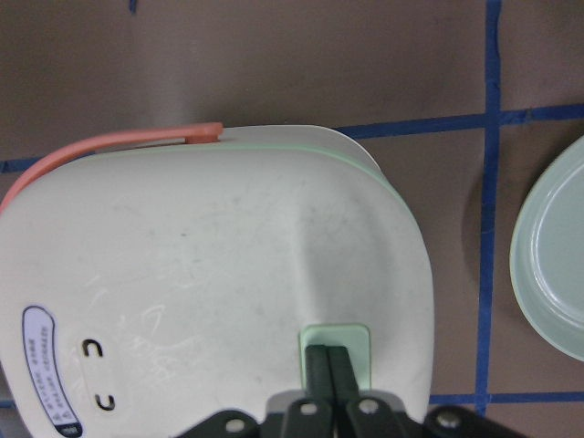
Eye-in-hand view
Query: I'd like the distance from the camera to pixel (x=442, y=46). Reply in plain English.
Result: Close to 0.286 m.
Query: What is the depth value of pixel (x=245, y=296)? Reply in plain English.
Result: 0.150 m or so.
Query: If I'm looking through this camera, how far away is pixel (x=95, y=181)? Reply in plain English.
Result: That's 0.150 m.
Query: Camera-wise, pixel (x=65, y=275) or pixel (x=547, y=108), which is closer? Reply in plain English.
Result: Pixel (x=65, y=275) is closer to the camera.
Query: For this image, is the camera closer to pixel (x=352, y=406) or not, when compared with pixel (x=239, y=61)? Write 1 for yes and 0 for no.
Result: 1
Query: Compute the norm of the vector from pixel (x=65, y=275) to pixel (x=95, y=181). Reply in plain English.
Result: I'd say 0.037 m.
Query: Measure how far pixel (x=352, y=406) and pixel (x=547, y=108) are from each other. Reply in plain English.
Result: ~0.269 m
